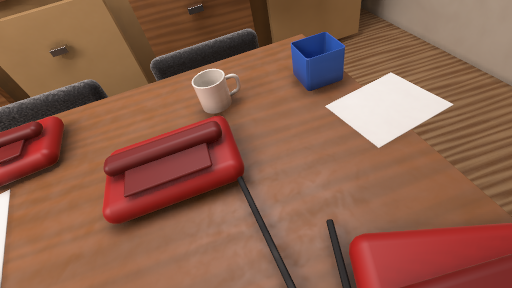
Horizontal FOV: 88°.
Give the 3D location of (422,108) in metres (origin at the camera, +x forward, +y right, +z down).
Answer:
(0.615, 0.384, -0.082)

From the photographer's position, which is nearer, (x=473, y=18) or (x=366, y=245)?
(x=366, y=245)

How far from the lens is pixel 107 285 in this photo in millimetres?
467

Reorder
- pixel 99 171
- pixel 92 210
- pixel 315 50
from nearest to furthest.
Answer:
pixel 92 210 → pixel 99 171 → pixel 315 50

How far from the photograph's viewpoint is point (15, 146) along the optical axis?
691mm

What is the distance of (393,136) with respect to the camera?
57.4cm

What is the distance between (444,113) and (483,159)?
360mm

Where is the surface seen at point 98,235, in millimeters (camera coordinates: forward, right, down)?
(540, -319, 185)

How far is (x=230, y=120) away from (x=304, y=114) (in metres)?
0.195

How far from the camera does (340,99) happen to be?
0.687 meters

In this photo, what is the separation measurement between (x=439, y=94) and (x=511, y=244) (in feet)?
5.390

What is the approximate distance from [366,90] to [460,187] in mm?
318

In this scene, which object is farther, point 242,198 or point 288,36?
point 288,36

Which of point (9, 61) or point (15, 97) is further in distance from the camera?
point (15, 97)

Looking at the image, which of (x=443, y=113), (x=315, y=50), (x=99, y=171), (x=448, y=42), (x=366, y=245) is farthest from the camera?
(x=448, y=42)

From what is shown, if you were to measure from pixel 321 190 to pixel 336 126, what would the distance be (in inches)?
7.18

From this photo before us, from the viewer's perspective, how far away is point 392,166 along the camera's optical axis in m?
0.527

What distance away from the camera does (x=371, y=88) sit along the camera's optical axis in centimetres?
69.5

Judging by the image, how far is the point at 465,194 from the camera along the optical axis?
46.3 cm

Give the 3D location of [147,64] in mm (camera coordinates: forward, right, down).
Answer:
(2119, -863, -632)

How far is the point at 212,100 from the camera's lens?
0.707 metres

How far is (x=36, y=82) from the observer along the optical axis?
180.7 centimetres

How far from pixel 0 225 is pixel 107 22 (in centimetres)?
150.7
